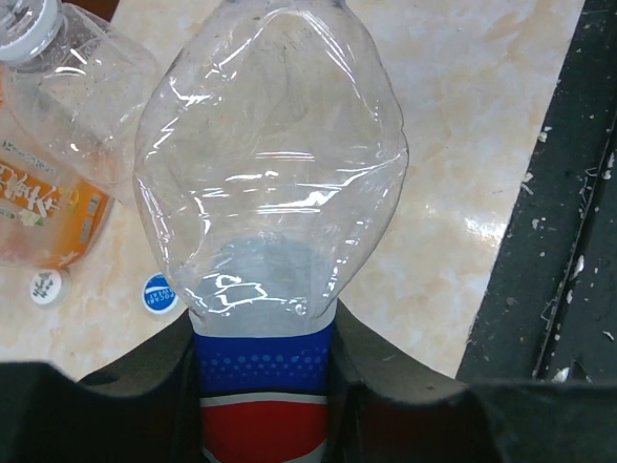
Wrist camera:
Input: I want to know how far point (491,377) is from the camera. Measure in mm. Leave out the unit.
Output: 263
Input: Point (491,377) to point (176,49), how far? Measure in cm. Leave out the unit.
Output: 34.1
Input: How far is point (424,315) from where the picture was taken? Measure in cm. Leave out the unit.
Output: 27.8
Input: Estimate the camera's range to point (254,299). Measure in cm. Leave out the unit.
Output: 8.6
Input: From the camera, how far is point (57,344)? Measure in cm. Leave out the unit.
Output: 32.1
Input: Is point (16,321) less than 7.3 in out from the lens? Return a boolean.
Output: False
